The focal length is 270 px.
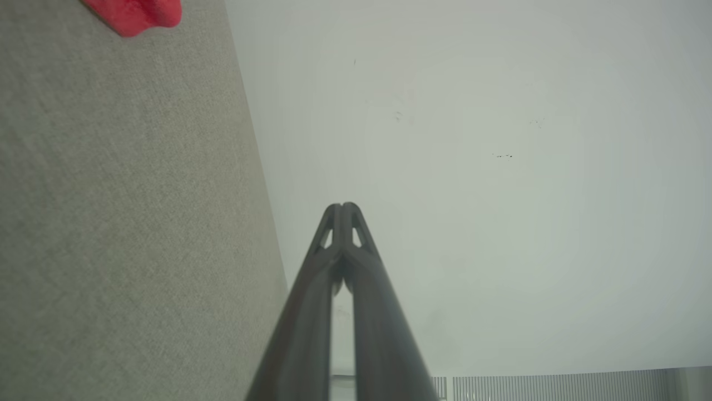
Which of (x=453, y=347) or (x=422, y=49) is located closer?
(x=422, y=49)

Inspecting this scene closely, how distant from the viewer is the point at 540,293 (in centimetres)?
83.2

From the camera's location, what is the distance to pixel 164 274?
7.57 inches

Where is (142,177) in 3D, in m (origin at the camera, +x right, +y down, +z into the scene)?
(-0.138, -0.009, 0.173)

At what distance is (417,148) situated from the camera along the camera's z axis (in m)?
0.611

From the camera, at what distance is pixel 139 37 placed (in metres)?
0.169

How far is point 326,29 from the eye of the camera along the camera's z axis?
1.595 ft

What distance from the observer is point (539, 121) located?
57.4 cm

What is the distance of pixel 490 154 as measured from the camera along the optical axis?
0.620m

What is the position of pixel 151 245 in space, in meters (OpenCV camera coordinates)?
(-0.138, 0.036, 0.181)

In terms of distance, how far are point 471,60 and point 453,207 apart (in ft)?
1.137

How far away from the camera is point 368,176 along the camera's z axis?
0.649 meters

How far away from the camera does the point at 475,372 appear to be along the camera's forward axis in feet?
3.343

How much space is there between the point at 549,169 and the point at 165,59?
743mm

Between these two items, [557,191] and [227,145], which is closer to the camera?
[227,145]

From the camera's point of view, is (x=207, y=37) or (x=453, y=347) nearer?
(x=207, y=37)

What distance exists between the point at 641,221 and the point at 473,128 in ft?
1.803

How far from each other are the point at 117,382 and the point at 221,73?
26.6cm

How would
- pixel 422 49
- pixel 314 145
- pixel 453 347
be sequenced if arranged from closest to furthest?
pixel 422 49
pixel 314 145
pixel 453 347

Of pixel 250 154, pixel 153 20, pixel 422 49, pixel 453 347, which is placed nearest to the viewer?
pixel 153 20

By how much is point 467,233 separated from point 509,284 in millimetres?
273

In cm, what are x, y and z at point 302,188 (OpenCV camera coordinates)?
(-12.6, -1.0, 66.6)

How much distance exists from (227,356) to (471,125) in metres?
0.582
